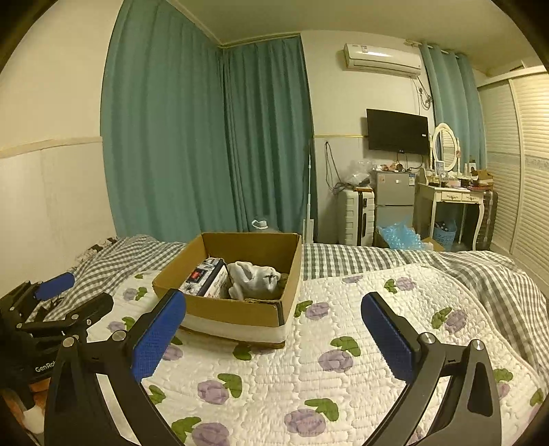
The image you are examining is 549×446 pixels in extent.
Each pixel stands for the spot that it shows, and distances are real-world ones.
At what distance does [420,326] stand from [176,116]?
5.408 feet

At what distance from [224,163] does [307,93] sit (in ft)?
3.747

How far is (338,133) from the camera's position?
1.897 meters

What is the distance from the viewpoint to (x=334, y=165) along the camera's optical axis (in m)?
1.996

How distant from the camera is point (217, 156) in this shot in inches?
74.60

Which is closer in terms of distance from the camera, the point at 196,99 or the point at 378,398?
the point at 378,398

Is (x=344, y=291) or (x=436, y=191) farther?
(x=436, y=191)

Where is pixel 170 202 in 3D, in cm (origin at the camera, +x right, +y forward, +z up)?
(-67.9, 125.0, 18.3)

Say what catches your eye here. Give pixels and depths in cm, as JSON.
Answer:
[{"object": "grey-white soft toy", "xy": [255, 276], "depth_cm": 32.2}, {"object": "red label", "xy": [196, 275], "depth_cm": 33.3}]

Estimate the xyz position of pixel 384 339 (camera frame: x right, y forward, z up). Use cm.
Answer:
(4.8, 7.3, -4.7)

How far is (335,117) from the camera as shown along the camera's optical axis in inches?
72.84

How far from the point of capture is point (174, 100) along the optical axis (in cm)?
116.3

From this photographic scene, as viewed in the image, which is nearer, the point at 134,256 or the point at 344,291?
the point at 344,291

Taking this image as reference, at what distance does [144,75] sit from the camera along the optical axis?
2.707ft

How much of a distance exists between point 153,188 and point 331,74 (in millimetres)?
1999

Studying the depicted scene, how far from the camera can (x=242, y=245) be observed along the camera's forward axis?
16.92 inches

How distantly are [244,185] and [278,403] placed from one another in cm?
219.1

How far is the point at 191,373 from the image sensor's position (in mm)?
247
